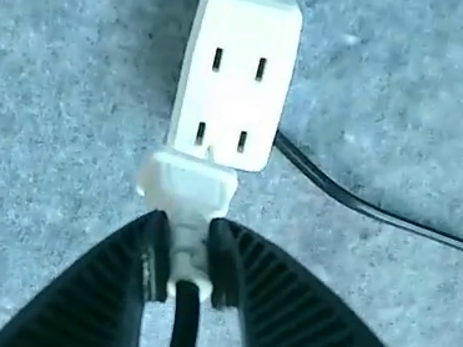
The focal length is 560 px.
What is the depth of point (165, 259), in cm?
11.8
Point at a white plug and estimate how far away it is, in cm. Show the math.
Pixel: (241, 55)
Endpoints: (186, 50), (291, 77)
Apparent span = sqrt((291 - 186)^2 + (77 - 50)^2) = 108 px
Real span ≈ 2.9 cm
Distance from the camera = focal length * real span / apparent span = 560 * 2.9 / 108 = 15.0 cm
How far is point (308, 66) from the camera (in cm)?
16.8
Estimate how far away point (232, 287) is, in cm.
11.0
